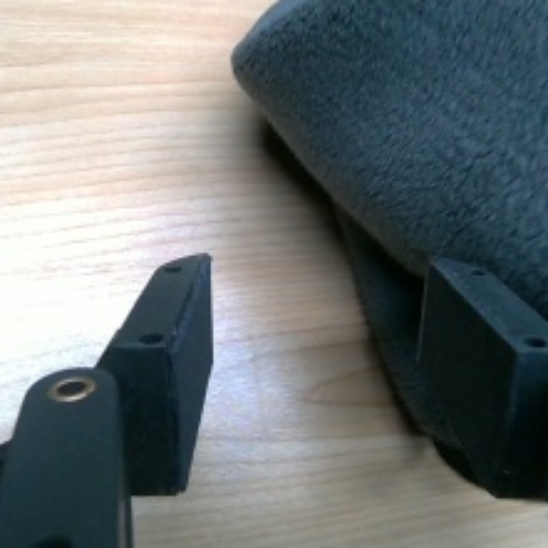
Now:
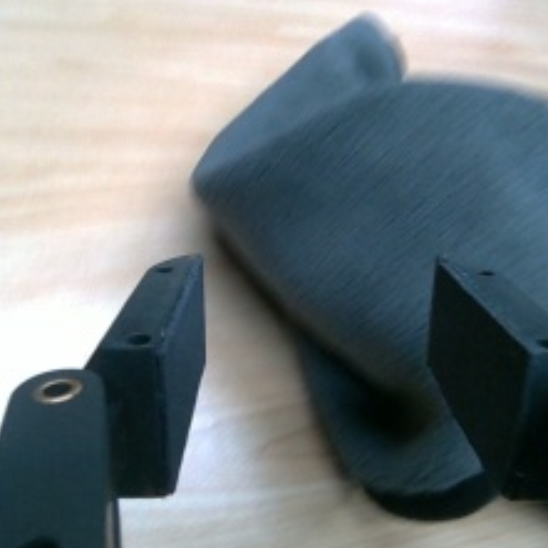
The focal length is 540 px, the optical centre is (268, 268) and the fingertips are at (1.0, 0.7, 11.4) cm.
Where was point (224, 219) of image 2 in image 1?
[269, 113]
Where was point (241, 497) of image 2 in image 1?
[284, 449]
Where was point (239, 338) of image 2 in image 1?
[285, 258]
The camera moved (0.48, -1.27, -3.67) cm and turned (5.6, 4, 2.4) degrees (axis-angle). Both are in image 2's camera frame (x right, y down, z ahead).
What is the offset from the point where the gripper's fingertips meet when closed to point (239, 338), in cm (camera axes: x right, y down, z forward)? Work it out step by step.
Match in image 1: (285, 258)
Lens distortion: small
Without the rotation = (285, 258) rotated by (-5.6, -4, -2.4) degrees = (248, 311)
Parallax in y = 311 − 338 = -27 px
Pixels from centre = 311 − 268 = 43 px
Depth = (focal length × move down − pixels from centre × move ahead) / parallax = (540 × (-1.27) − 43 × (-3.67)) / (-27) = (-685.8 − (-157.81)) / (-27) = -527.99 / (-27) = 19.6 cm
Right of the camera = (x − centre x) × depth / focal length = (239 − 268) × 19.6 / 540 = -1.1 cm
Down from the camera = (y − centre y) × depth / focal length = (338 − 268) × 19.6 / 540 = 2.5 cm
From the fingertips = (right, down, depth) − fingertips = (-1.1, 2.5, 19.6) − (1.0, 0.7, 11.4) = (-2.1, 1.8, 8.2) cm
Between the fingers? no
